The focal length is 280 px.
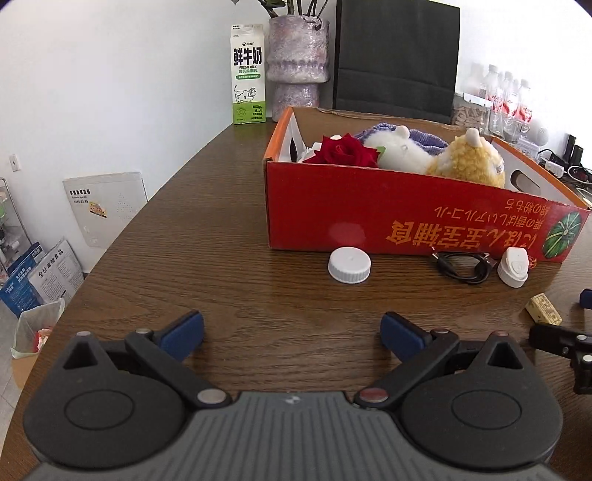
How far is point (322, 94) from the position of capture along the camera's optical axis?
0.549 m

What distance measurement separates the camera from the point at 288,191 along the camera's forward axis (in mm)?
177

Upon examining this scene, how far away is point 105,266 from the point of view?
0.197 metres

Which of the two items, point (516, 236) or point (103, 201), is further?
point (103, 201)

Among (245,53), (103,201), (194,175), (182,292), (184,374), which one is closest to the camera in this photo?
(184,374)

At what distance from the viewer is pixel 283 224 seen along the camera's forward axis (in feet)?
0.637

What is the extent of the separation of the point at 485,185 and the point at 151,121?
0.808 meters

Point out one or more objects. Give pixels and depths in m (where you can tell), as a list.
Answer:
- white cap (349, 265): 0.187 m
- wooden table (207, 222): 0.248 m
- white wall (518, 44)

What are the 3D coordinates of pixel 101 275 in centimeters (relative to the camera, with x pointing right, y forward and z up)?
(-15.9, 18.9, -2.3)

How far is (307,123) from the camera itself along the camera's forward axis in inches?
14.16

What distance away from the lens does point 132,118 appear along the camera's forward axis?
0.655m

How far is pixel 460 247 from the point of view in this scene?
0.198 metres

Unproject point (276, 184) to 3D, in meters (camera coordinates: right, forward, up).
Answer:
(-0.011, 0.174, 0.041)

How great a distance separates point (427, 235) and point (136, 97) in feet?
2.669

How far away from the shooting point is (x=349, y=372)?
13.5 centimetres

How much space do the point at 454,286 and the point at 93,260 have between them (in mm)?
1367

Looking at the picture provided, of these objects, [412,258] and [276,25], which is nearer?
[412,258]
